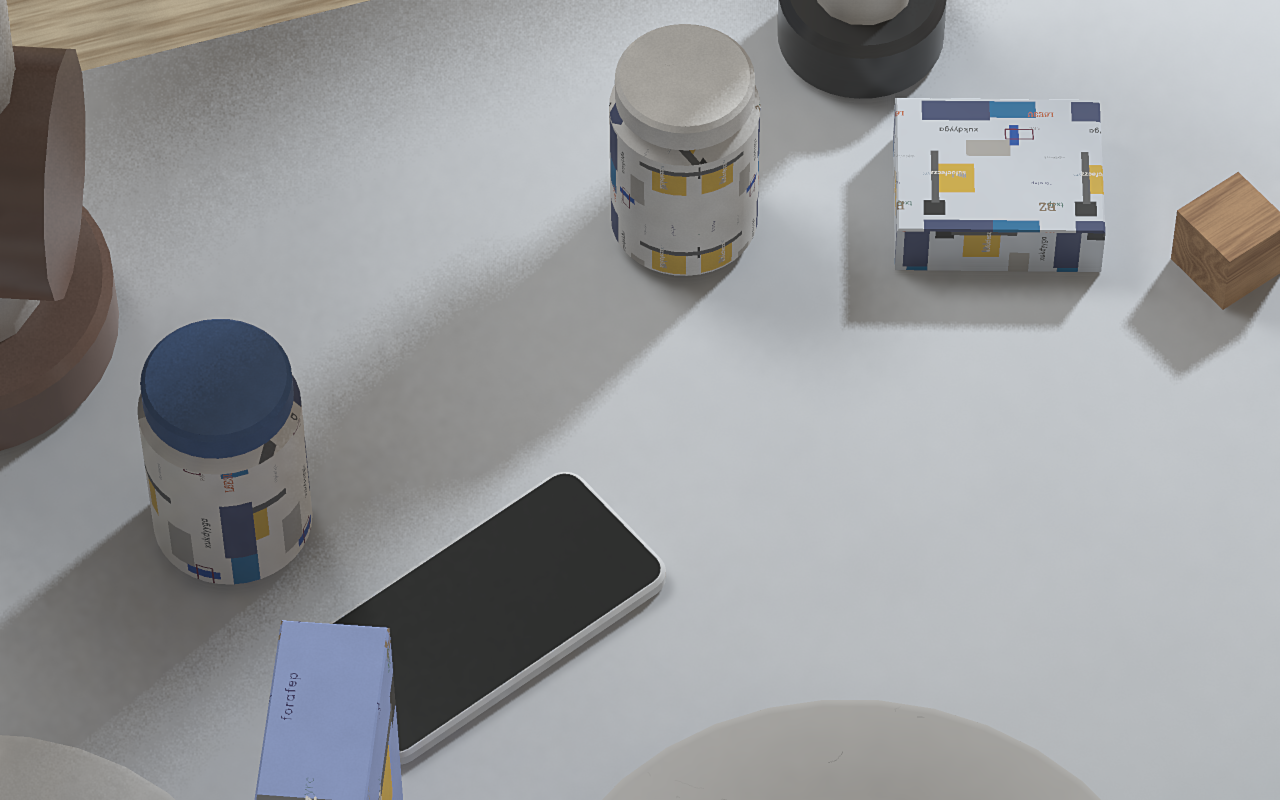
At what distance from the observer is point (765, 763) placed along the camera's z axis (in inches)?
80.31

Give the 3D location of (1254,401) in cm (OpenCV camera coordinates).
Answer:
(25.2, 0.1, 215.8)

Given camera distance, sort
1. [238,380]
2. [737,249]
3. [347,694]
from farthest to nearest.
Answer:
1. [737,249]
2. [238,380]
3. [347,694]

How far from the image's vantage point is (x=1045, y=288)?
2.192 meters

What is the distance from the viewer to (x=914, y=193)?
2185 mm

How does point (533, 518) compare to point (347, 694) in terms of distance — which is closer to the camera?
point (347, 694)

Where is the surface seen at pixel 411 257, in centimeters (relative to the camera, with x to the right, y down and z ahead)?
(-9.6, -6.0, 220.3)

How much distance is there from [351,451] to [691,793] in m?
0.221

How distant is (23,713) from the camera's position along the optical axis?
207.4 cm

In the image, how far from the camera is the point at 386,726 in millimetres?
1917

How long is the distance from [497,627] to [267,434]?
0.127m

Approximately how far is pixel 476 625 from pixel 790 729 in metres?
0.136

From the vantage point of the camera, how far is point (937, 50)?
2.251m

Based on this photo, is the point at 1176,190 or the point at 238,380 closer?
the point at 238,380

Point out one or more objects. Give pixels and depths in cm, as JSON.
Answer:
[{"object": "box", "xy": [998, 185], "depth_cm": 218.7}]

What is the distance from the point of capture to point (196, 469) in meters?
2.039

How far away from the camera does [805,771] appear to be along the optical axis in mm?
2041

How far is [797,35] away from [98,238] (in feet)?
1.015
